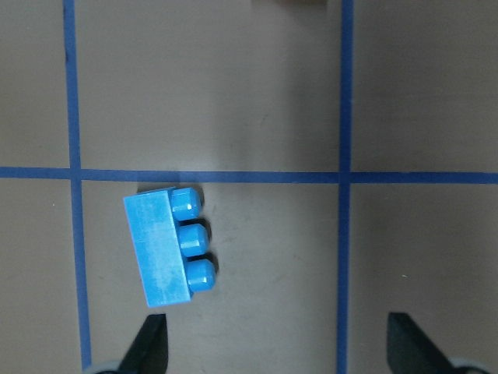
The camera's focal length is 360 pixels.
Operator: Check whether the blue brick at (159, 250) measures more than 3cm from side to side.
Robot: yes
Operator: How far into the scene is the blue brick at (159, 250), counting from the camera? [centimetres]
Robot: 29.3cm or so.
